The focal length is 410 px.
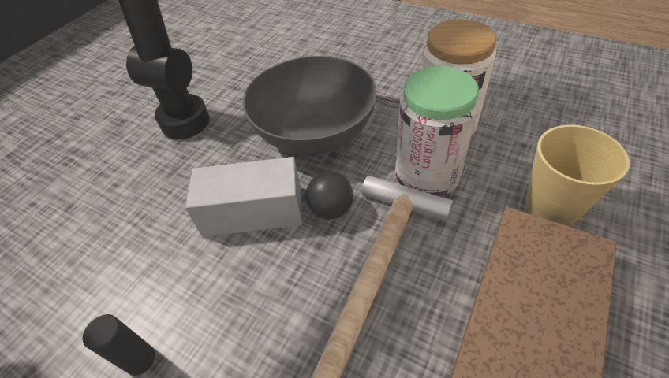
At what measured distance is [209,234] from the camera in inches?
20.06

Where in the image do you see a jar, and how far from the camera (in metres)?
(435, 128), 0.432 metres

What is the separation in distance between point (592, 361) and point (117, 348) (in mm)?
419

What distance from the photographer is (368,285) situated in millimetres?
429

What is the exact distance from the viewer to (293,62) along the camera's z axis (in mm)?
626

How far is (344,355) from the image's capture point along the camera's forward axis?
0.39 m

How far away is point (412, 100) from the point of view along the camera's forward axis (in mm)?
430

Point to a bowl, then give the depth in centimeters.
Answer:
(310, 104), 65.0 centimeters

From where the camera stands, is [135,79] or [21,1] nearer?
[135,79]

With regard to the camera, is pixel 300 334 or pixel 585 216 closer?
pixel 300 334

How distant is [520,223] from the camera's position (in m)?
0.45

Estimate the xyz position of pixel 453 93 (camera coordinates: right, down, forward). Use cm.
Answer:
(12.5, -10.1, 43.1)

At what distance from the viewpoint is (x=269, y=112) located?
24.44 inches

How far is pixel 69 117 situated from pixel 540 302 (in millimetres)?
745

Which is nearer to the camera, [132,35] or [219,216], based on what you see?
[219,216]

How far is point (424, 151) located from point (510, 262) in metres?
0.15

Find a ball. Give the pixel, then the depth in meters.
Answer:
(329, 195), 0.474 meters

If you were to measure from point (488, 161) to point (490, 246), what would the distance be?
137 mm

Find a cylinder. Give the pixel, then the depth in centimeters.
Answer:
[118, 345], 36.3 centimeters

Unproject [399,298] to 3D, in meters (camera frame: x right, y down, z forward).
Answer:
(0.071, 0.119, 0.443)

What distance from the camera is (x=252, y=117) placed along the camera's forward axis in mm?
580
